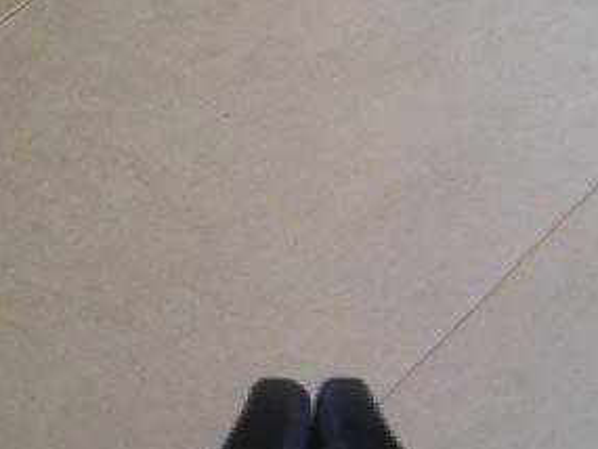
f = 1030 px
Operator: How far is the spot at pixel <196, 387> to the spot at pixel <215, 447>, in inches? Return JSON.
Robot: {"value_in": 0.7}
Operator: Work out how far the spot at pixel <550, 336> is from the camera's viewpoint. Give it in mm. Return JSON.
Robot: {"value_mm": 283}
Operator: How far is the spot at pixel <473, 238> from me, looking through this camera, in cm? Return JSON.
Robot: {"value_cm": 30.0}
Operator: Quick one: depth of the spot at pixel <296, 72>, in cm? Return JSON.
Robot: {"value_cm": 33.8}
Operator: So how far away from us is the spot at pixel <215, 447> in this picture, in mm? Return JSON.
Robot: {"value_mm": 269}
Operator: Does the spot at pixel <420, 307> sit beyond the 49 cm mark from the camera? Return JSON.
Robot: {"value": false}
